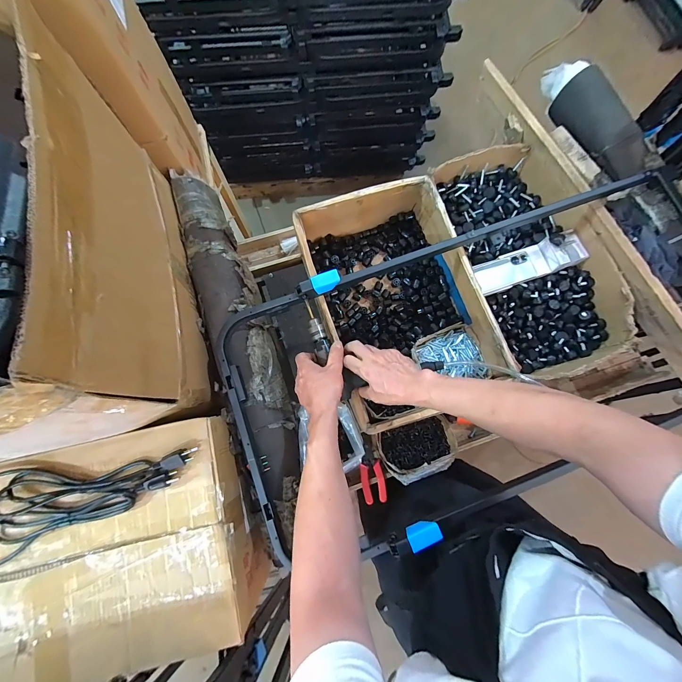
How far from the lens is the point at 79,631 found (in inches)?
18.14

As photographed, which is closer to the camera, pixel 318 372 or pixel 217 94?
pixel 318 372

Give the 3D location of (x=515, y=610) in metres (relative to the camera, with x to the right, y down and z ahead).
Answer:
(0.163, 0.251, 0.284)

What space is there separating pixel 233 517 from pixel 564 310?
891 mm

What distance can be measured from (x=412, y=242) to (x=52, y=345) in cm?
76.6

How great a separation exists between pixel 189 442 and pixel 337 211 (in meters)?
0.575

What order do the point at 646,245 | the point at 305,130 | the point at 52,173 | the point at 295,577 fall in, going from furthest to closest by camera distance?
the point at 305,130 > the point at 646,245 > the point at 295,577 > the point at 52,173

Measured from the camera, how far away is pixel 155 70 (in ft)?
2.235

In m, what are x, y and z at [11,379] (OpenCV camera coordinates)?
(-0.273, 0.032, 0.252)

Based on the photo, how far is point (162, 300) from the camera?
494mm

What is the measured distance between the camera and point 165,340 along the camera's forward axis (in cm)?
47.9

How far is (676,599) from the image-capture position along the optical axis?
0.728 feet

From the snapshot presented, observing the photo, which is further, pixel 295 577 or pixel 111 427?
pixel 111 427

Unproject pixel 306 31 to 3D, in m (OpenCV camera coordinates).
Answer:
(-0.111, -0.988, 0.972)

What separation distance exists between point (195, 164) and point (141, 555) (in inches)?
34.82

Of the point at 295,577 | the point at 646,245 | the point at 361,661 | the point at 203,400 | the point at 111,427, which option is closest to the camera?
the point at 361,661

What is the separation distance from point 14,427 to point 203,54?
1.282 m

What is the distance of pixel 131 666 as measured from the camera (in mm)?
442

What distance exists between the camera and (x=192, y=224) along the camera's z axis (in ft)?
2.176

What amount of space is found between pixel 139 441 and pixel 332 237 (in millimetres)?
627

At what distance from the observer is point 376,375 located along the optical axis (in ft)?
1.735

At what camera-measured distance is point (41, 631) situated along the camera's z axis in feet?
1.491

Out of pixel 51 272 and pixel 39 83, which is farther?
pixel 39 83
